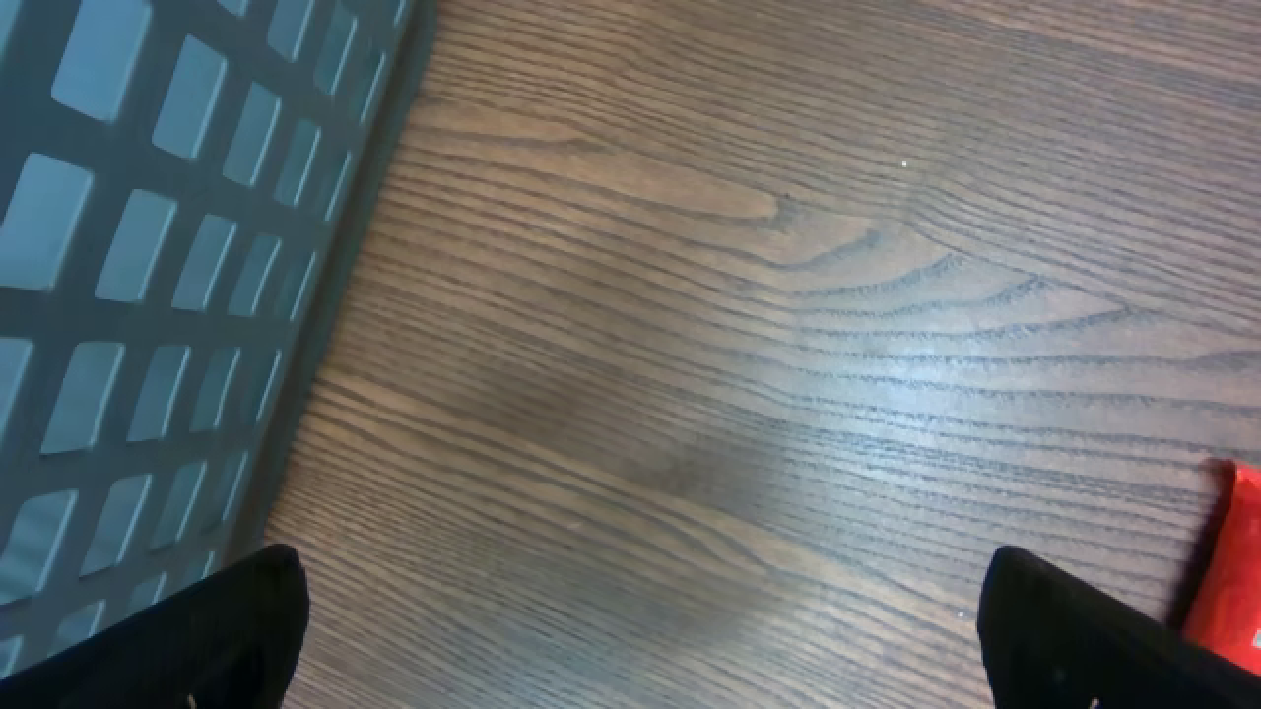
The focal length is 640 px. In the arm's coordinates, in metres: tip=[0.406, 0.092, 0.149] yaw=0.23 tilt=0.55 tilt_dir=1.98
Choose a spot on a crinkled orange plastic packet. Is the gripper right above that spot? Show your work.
Crinkled orange plastic packet: pixel (1224, 621)
Where the gripper would land: (674, 475)
Error right in the image ≈ 0.184 m
Error up in the image ≈ -0.043 m
Image right, in the arm's axes = (cos(yaw), sin(yaw)) = (cos(0.23), sin(0.23)) = (0.974, 0.228)
Image up, in the arm's axes = (-sin(yaw), cos(yaw)) = (-0.228, 0.974)
Move = error right × image right + error up × image up = 0.184 × (0.974, 0.228) + (-0.043) × (-0.228, 0.974) = (0.189, 0.000) m
Goal = tip + move = (0.406, 0.092) + (0.189, 0.000) = (0.595, 0.092) m
Distance to move = √(0.189² + 0.000²) = 0.189 m
Lined up (within 0.02 m)? 0.189 ≥ 0.02, so no
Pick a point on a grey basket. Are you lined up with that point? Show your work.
Grey basket: pixel (203, 111)
Where the gripper would land: (674, 475)
Error right in the image ≈ -0.107 m
Error up in the image ≈ 0.095 m
Image right, in the arm's axes = (cos(yaw), sin(yaw)) = (cos(0.23), sin(0.23)) = (0.974, 0.228)
Image up, in the arm's axes = (-sin(yaw), cos(yaw)) = (-0.228, 0.974)
Move = error right × image right + error up × image up = -0.107 × (0.974, 0.228) + 0.095 × (-0.228, 0.974) = (-0.126, 0.068) m
Goal = tip + move = (0.406, 0.092) + (-0.126, 0.068) = (0.280, 0.160) m
Distance to move = √((-0.126)² + 0.068²) = 0.143 m
Lined up (within 0.02 m)? 0.143 ≥ 0.02, so no
